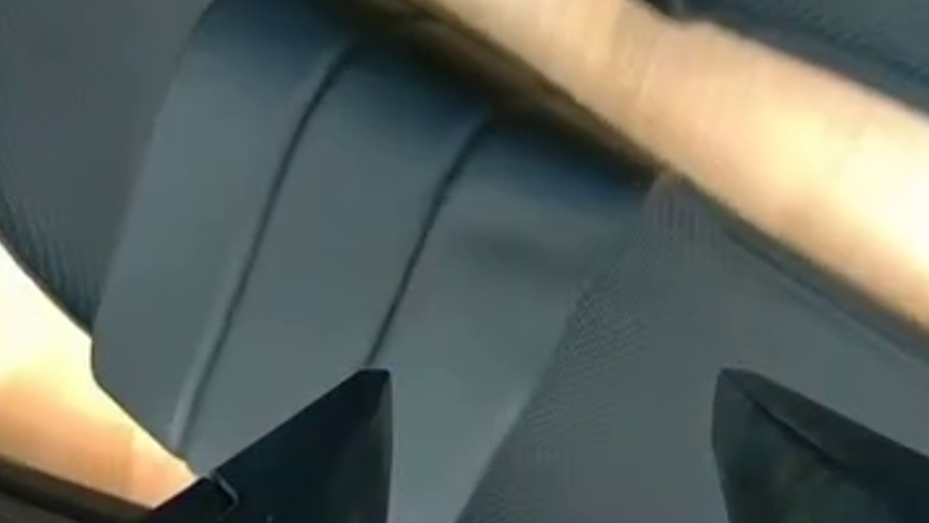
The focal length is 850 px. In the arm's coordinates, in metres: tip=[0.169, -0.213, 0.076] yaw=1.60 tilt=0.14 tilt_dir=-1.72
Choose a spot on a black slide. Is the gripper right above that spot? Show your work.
Black slide: pixel (297, 210)
Spot straight below the gripper: (535, 365)
Gap right in the picture ≈ -0.035 m
Gap up in the picture ≈ 0.020 m
Picture right, in the arm's axes = (cos(yaw), sin(yaw)) = (cos(1.60), sin(1.60)) = (-0.029, 1.000)
Picture up, in the arm's axes = (-sin(yaw), cos(yaw)) = (-1.000, -0.029)
Move = gap right × picture right + gap up × picture up = -0.035 × (-0.029, 1.000) + 0.020 × (-1.000, -0.029) = (-0.019, -0.036) m
New position = tip + move = (0.169, -0.213) + (-0.019, -0.036) = (0.150, -0.249) m
Length of the move = √((-0.019)² + (-0.036)²) = 0.041 m
Lined up (within 0.02 m)? 0.041 ≥ 0.02, so no
